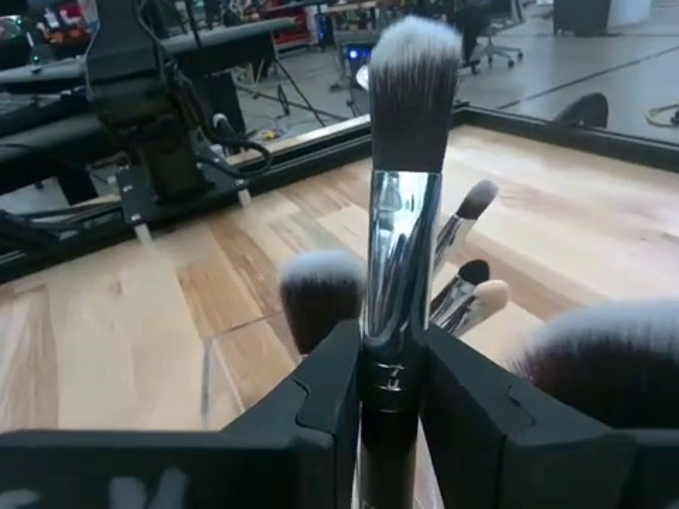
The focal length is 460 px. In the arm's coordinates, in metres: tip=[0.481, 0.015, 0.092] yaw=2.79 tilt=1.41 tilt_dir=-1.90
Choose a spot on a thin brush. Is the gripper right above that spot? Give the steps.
Thin brush: pixel (484, 191)
Where the gripper would land: (387, 334)
Offset right in the picture ≈ 0.030 m
Offset up in the picture ≈ 0.026 m
Picture right, in the arm's axes = (cos(yaw), sin(yaw)) = (cos(2.79), sin(2.79)) = (-0.939, 0.344)
Picture up, in the arm's axes = (-sin(yaw), cos(yaw)) = (-0.344, -0.939)
Move = offset right × picture right + offset up × picture up = 0.030 × (-0.939, 0.344) + 0.026 × (-0.344, -0.939) = (-0.037, -0.014) m
Target = tip + move = (0.481, 0.015) + (-0.037, -0.014) = (0.444, 0.001) m
Length of the move = √((-0.037)² + (-0.014)²) = 0.040 m
Lined up (within 0.02 m)? 0.040 ≥ 0.02, so no
